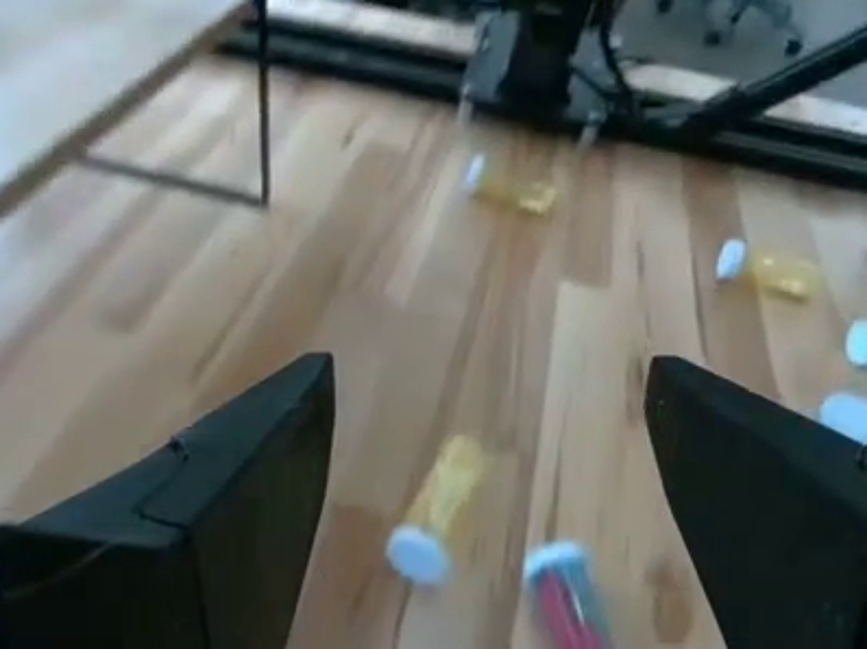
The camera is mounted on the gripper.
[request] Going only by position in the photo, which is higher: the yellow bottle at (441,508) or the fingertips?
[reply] the fingertips
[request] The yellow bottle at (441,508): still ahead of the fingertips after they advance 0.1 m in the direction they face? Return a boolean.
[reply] true
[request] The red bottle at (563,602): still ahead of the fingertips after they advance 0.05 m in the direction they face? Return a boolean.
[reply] true
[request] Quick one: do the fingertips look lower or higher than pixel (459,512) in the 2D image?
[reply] higher
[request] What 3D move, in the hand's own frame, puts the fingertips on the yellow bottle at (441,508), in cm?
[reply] left 1.0 cm / down 15.6 cm / forward 16.6 cm
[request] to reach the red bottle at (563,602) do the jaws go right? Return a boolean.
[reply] true
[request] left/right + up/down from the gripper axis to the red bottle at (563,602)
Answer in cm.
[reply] right 3.8 cm / down 16.4 cm
